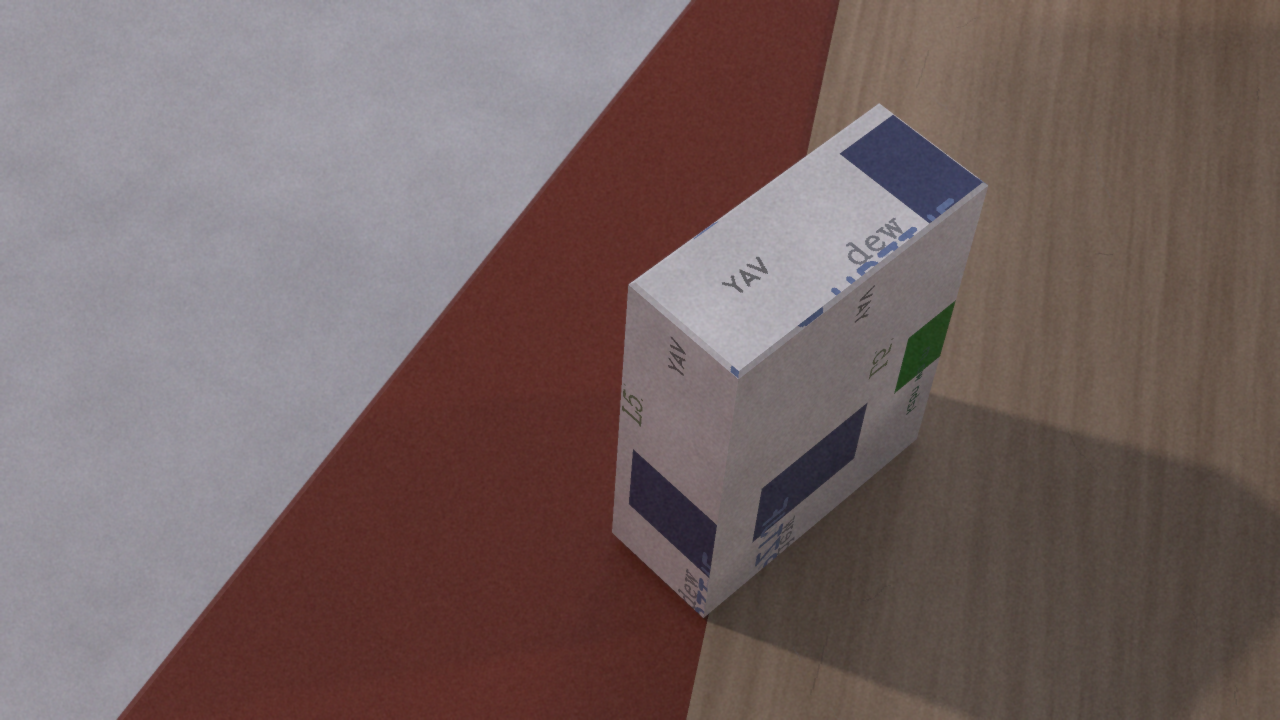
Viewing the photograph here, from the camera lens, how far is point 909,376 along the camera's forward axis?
402 millimetres

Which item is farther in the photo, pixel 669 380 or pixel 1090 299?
pixel 1090 299

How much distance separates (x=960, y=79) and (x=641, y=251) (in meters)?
0.096

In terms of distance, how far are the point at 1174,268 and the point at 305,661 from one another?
0.708 feet

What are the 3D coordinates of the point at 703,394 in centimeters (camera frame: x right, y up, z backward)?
(1.1, -0.6, -35.0)

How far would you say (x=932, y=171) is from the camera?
14.39 inches

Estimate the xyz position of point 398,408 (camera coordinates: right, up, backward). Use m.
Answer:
(-0.052, -0.010, -0.434)

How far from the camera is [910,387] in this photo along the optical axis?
40.7 cm

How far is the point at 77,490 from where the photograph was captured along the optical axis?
4.114 feet

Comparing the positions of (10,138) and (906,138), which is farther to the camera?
(10,138)

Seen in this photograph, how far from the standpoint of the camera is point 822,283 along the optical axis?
0.349 m

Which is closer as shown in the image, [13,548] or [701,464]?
[701,464]

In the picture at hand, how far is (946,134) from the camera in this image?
1.593 feet

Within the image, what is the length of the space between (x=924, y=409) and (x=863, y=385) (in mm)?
42

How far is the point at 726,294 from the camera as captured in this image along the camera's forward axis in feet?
1.138

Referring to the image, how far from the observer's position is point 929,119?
1.602 ft

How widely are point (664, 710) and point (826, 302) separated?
9.6 cm
